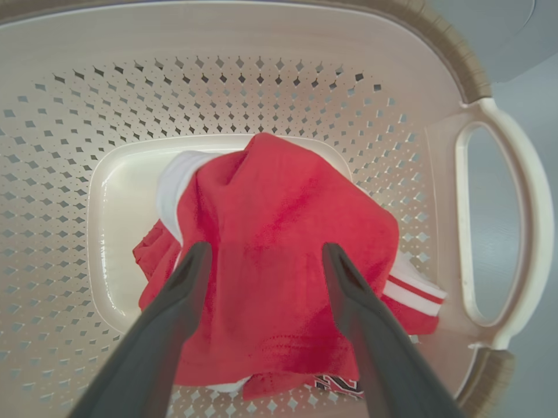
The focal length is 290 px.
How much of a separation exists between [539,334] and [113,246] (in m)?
0.553

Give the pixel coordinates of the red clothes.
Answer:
(277,220)

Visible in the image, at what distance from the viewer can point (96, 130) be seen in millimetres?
216

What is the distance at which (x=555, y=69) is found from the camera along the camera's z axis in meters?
0.382

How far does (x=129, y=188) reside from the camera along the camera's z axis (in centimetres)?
24.4

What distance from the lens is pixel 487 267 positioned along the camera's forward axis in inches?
13.97

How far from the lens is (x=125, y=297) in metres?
0.241

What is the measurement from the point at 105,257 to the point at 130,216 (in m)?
0.043

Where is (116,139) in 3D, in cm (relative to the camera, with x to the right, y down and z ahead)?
(-13.3, -5.8, 23.1)

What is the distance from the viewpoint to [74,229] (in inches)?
8.86

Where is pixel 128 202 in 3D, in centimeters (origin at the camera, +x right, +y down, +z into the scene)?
(-13.1, -0.6, 24.3)

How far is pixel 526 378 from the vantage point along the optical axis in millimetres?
381

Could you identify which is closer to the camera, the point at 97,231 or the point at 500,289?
the point at 97,231

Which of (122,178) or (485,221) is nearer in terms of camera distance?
(122,178)

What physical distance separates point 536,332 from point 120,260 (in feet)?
1.760

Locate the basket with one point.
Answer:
[250,86]

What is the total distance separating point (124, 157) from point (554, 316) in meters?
0.585

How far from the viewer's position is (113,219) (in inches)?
9.55
